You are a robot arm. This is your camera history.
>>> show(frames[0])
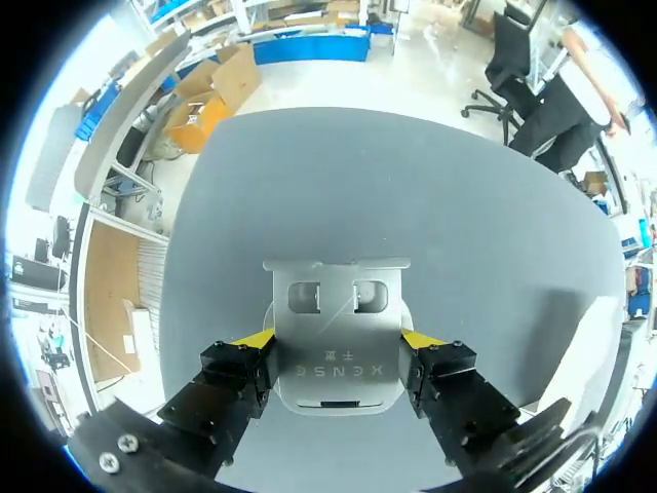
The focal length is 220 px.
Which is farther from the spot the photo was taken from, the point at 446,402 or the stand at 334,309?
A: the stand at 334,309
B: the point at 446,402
A
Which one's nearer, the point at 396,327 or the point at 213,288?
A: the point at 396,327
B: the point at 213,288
A
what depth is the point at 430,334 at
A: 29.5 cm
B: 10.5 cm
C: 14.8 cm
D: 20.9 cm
D
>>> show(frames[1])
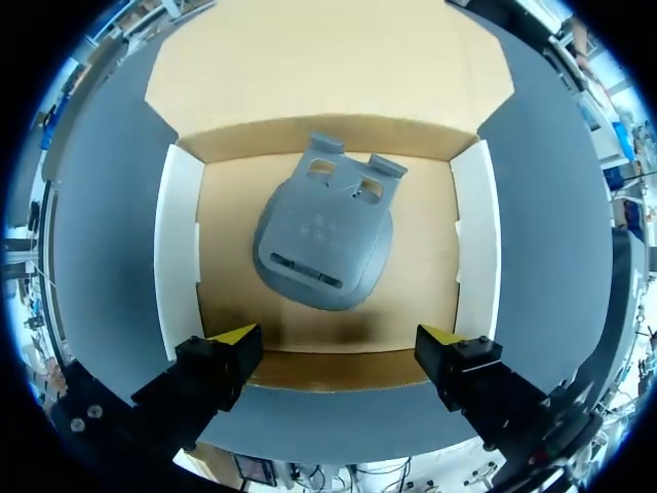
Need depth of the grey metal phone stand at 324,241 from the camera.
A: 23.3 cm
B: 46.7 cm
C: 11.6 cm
C
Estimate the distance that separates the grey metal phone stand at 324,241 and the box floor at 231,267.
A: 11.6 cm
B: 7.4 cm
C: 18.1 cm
B
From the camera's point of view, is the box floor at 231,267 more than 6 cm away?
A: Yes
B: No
A
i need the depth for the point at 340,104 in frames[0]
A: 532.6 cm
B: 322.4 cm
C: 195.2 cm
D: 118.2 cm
D
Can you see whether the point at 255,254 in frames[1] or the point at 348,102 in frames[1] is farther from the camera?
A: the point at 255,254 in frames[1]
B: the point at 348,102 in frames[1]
A
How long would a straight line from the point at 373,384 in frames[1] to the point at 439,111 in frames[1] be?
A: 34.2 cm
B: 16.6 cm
B
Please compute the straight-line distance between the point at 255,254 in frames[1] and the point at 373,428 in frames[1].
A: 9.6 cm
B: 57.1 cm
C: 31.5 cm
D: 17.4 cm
D
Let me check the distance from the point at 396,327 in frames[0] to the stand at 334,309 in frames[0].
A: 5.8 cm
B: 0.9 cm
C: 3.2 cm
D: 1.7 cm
C
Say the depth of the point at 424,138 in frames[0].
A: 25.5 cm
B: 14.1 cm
A
